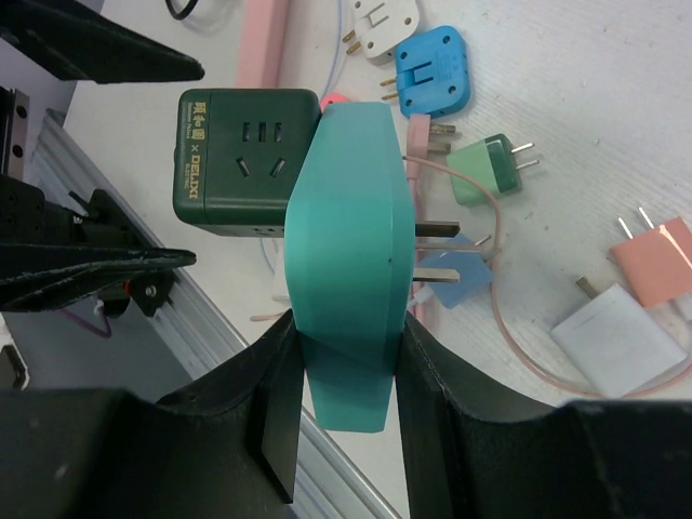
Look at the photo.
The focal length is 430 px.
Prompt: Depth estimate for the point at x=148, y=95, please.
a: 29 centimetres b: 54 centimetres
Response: b

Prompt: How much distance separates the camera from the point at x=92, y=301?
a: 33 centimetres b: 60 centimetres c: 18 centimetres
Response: b

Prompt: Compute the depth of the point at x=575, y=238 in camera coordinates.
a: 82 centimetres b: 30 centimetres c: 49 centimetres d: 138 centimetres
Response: b

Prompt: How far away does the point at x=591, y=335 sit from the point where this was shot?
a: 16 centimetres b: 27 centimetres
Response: b

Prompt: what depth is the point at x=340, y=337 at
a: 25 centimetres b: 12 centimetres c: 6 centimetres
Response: b

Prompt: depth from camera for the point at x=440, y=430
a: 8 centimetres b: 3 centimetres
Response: a

